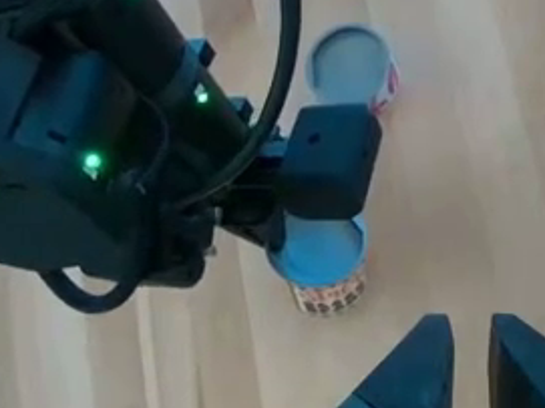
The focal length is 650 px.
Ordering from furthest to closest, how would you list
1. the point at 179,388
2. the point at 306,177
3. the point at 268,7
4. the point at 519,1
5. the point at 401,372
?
the point at 268,7, the point at 179,388, the point at 519,1, the point at 306,177, the point at 401,372

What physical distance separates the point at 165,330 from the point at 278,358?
3.85 inches

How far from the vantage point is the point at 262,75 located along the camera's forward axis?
1.796 ft

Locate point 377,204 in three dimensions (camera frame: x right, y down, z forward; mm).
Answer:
(79, 0, 486)

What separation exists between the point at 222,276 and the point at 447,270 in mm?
177

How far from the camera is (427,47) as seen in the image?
495mm

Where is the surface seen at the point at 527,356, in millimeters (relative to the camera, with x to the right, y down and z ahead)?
(34, 20, 81)

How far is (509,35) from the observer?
0.470 meters

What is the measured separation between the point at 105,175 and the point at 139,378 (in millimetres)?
320

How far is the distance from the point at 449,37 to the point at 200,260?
28.7 centimetres

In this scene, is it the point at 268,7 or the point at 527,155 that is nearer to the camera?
the point at 527,155

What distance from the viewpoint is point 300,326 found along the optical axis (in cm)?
49.0

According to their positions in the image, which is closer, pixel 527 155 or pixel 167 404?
pixel 527 155

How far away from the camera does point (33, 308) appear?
1.928ft

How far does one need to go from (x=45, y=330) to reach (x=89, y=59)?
37.4 cm

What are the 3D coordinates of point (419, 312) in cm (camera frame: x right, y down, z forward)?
(10.6, 7.8, 45.6)

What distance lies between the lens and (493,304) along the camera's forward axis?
1.429ft

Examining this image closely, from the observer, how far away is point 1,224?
10.30 inches

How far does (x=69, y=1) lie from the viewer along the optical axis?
249mm

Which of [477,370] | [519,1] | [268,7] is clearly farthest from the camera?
[268,7]

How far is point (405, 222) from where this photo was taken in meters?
0.474

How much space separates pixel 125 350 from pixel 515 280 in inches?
12.25

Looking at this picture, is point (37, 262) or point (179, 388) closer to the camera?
point (37, 262)
